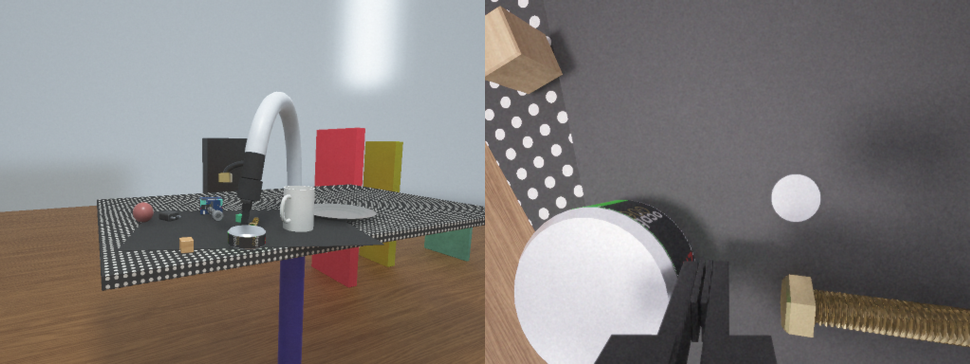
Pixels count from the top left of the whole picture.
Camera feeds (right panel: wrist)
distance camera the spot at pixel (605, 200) 13.9 centimetres
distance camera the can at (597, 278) 10.3 centimetres
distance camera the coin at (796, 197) 12.2 centimetres
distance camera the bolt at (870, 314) 10.4 centimetres
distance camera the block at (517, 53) 11.3 centimetres
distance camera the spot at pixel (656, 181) 13.4 centimetres
